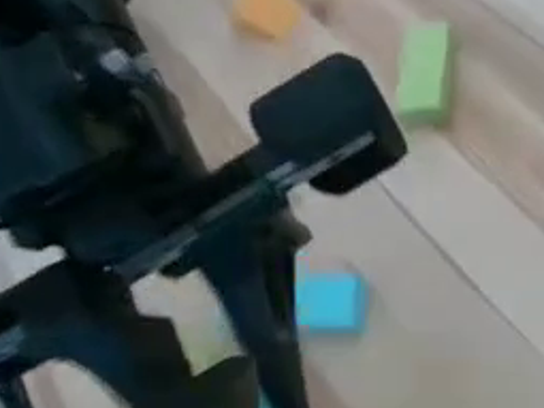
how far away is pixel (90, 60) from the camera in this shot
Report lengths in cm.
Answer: Approximately 20.9 cm.
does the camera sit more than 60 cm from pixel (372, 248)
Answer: no
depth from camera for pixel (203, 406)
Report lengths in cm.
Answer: It's about 8.5 cm away.
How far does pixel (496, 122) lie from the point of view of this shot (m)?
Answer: It's 0.385 m away.
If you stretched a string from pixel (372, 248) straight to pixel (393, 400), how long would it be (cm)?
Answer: I'd say 8.9 cm.
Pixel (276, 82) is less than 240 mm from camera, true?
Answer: no
